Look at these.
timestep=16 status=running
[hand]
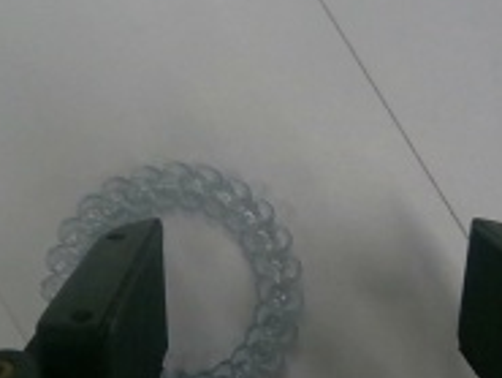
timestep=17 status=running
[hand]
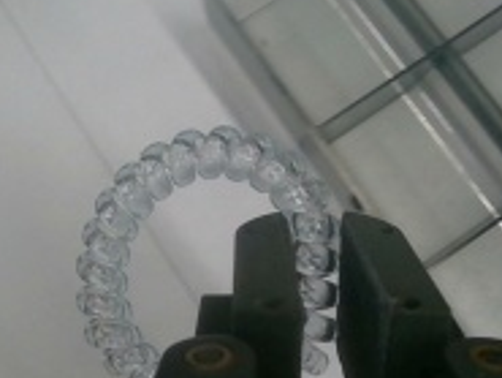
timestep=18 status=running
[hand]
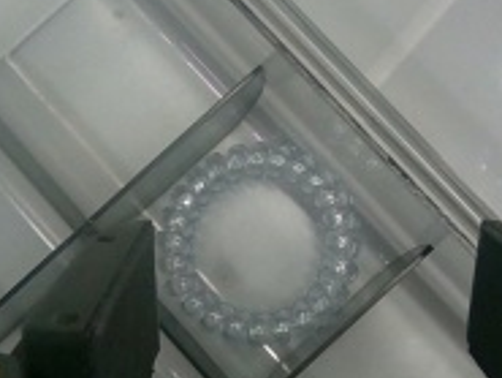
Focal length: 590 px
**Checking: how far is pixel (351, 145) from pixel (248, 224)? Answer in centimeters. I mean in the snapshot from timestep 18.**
About 4 cm

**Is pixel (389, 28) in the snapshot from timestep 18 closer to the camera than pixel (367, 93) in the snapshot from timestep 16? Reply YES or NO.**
NO

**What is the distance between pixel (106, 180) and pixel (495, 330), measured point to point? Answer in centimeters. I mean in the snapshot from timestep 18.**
About 11 cm

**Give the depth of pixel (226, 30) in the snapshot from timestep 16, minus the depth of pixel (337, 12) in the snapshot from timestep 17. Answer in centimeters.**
-11 cm

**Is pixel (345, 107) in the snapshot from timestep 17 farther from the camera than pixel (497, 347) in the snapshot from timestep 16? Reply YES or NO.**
YES

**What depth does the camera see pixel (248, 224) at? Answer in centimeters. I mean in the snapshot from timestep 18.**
About 16 cm

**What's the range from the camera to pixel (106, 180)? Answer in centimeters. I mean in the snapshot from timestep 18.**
About 17 cm

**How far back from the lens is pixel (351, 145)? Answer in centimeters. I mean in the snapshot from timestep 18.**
About 17 cm

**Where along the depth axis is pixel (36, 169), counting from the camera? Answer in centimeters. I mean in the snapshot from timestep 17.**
About 23 cm

